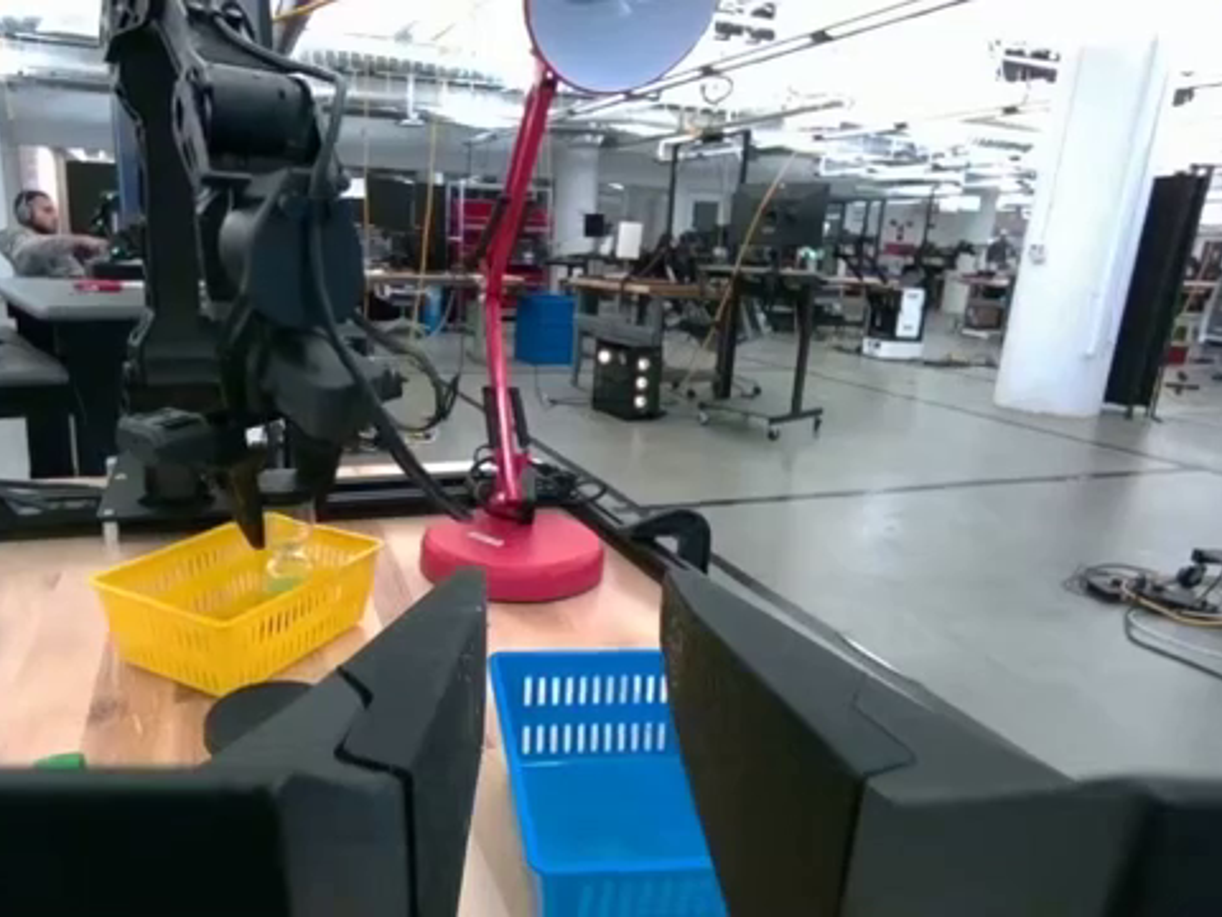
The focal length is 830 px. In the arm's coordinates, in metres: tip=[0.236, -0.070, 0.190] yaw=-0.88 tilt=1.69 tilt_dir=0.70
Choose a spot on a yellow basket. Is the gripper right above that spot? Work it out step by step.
Yellow basket: at (217, 635)
Where the gripper would land: below the image
Gap right in the image ≈ -0.155 m
Gap up in the image ≈ 0.304 m
Image right, in the arm's axes = (cos(yaw), sin(yaw)) = (cos(-0.88), sin(-0.88)) = (0.637, -0.771)
Image up, in the arm's axes = (-sin(yaw), cos(yaw)) = (0.771, 0.637)
Move = gap right · image right + gap up · image up = -0.155 · (0.637, -0.771) + 0.304 · (0.771, 0.637) = (0.136, 0.313) m
Goal = tip + move = (0.236, -0.070) + (0.136, 0.313) = (0.372, 0.243) m
Length of the move = √(0.136² + 0.313²) = 0.341 m
Lined up (within 0.02 m)? 0.341 ≥ 0.02, so no
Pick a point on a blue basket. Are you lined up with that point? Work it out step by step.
Blue basket: at (612, 836)
Where the gripper would land: below the image
Gap right in the image ≈ 0.050 m
Gap up in the image ≈ 0.217 m
Image right, in the arm's axes = (cos(yaw), sin(yaw)) = (cos(-0.88), sin(-0.88)) = (0.637, -0.771)
Image up, in the arm's axes = (-sin(yaw), cos(yaw)) = (0.771, 0.637)
Move = gap right · image right + gap up · image up = 0.050 · (0.637, -0.771) + 0.217 · (0.771, 0.637) = (0.199, 0.100) m
Goal = tip + move = (0.236, -0.070) + (0.199, 0.100) = (0.435, 0.030) m
Length of the move = √(0.199² + 0.100²) = 0.223 m
Lined up (within 0.02 m)? 0.223 ≥ 0.02, so no
